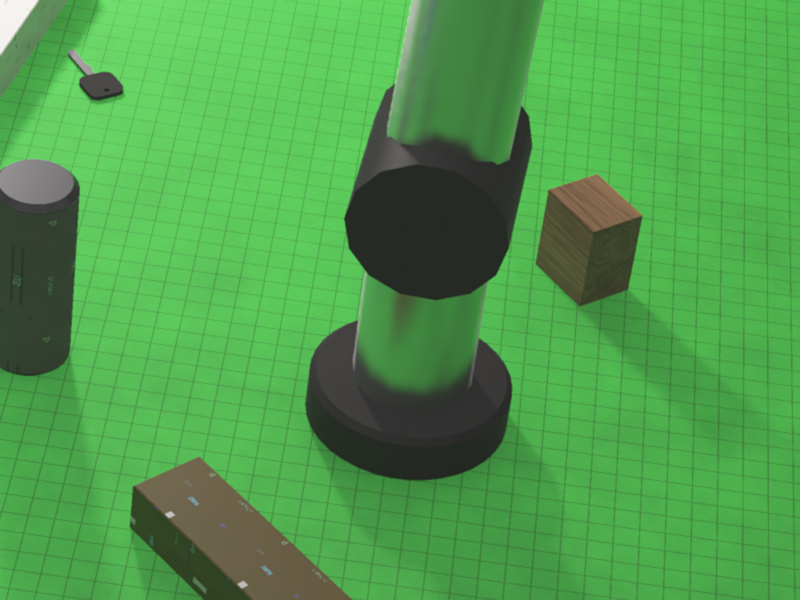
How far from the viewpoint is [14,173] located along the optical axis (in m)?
1.948

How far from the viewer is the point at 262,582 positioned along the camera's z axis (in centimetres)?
184.0

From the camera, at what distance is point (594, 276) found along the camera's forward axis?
2.115 metres

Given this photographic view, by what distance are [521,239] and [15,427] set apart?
1.291 feet

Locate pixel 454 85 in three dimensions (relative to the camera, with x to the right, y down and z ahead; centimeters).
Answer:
(3.1, -12.0, 181.9)

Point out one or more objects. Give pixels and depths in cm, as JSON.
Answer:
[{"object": "block", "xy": [588, 239], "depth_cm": 209.4}, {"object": "can", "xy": [37, 265], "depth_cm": 195.1}]

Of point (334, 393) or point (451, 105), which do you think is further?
point (334, 393)

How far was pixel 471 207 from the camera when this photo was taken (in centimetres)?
184.8

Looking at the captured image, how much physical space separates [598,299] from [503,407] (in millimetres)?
175

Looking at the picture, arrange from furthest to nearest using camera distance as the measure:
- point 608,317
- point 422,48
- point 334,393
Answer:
point 608,317 > point 334,393 > point 422,48

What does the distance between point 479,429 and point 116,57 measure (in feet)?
1.565

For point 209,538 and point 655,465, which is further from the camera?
point 655,465

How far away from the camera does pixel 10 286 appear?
1963 mm

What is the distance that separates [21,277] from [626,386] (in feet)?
1.295

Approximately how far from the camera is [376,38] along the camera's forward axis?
2.343m

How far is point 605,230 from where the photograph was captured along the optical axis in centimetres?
209.3

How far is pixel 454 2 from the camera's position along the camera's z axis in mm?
1787

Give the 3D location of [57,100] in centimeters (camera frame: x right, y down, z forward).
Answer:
(-23.7, -13.8, 224.0)
